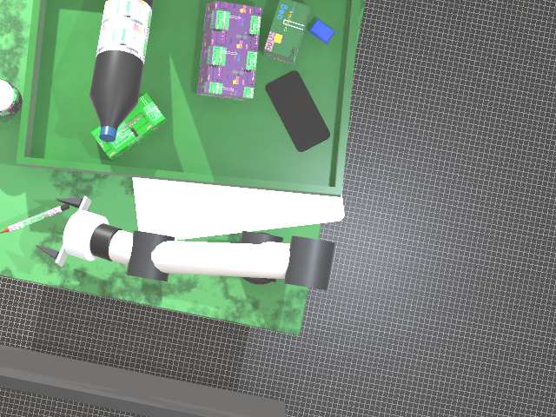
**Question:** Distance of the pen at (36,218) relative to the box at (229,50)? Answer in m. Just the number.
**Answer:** 0.47

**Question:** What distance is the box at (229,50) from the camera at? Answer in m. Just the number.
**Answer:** 3.08

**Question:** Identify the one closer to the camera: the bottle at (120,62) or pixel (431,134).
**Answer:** bottle at (120,62)

